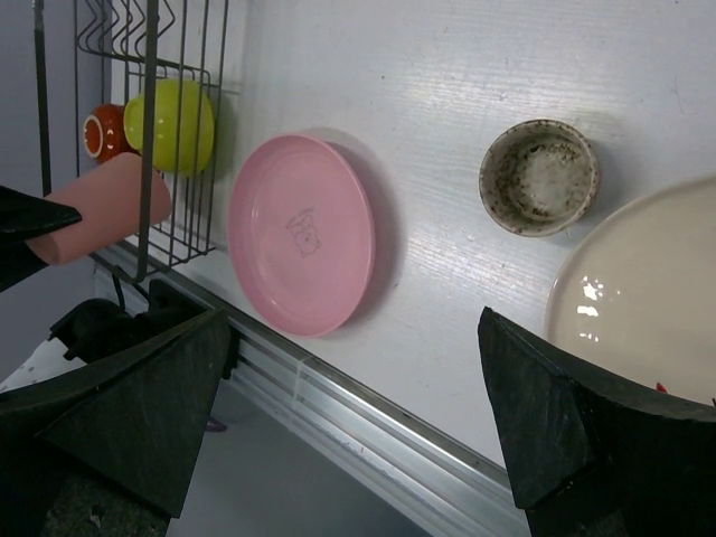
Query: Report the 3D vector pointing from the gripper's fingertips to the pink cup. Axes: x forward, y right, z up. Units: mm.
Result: [288, -257, 90]
